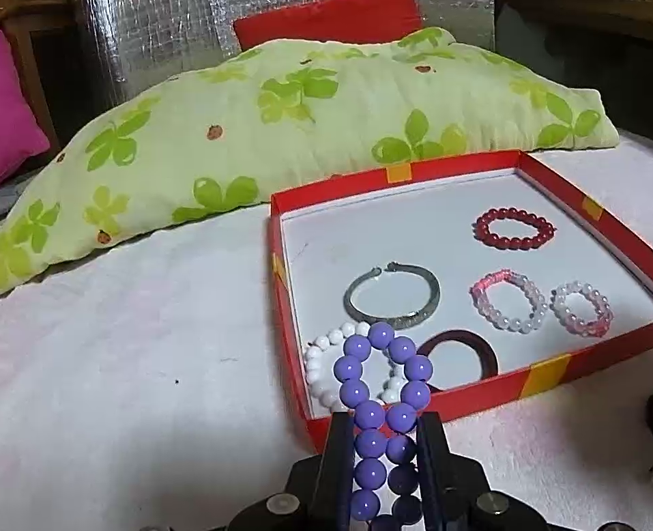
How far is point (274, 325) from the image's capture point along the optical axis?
292mm

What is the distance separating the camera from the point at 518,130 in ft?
1.513

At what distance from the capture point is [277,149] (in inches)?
17.30

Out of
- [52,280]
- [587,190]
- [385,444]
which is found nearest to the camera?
[385,444]

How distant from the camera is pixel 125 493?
0.195 metres

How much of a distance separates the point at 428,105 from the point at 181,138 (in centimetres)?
28.0

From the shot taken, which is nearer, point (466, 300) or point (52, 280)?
point (466, 300)

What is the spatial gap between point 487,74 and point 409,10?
1.663 ft

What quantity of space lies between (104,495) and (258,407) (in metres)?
0.112

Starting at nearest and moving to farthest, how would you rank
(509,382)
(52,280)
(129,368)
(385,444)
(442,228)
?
(385,444)
(509,382)
(129,368)
(442,228)
(52,280)

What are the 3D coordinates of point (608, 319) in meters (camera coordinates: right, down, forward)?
(0.182, 0.031, 0.226)

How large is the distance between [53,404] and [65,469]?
67 millimetres

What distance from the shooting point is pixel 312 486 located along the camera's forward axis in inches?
3.45

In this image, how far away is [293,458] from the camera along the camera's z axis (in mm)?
202

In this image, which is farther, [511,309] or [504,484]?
[511,309]

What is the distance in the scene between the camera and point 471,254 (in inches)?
11.96

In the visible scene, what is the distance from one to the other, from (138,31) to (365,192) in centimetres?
83.4

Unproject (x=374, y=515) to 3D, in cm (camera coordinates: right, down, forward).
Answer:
(1.2, 6.9, 10.0)

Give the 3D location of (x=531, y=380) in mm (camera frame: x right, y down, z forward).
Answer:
(104, 57, 189)

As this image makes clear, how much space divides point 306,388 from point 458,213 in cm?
21.4

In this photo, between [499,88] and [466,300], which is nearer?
[466,300]

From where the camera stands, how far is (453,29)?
883 mm

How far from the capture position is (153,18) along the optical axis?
0.824 m
